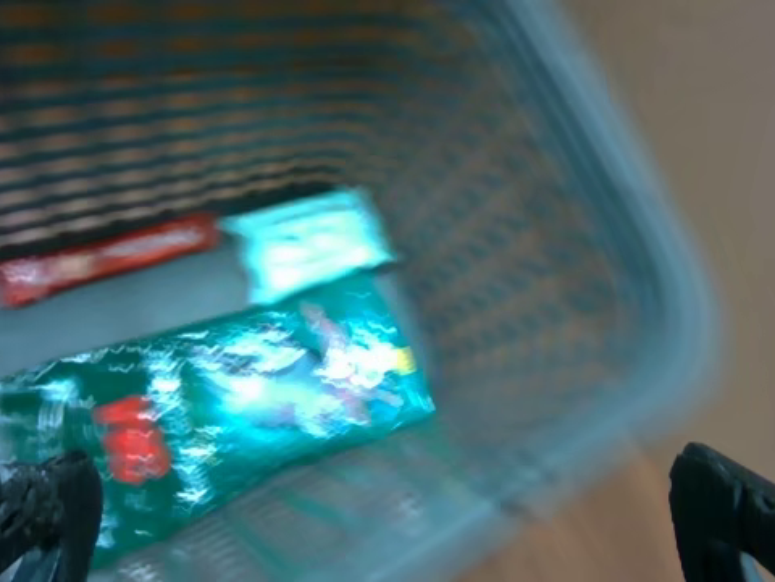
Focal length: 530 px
Would turning the camera left swing it toward or away from the green packet at 223,398?
(A) away from (B) toward
Answer: (B) toward
If the camera were level and pointing due south, would the basket at 94,118 be toward the west or east?
(A) east (B) west
Answer: (A) east
Would a small rightward shift of the gripper, as seen by the wrist camera, take it toward or away from the green packet at 223,398?
(A) toward (B) away from
Answer: (B) away from
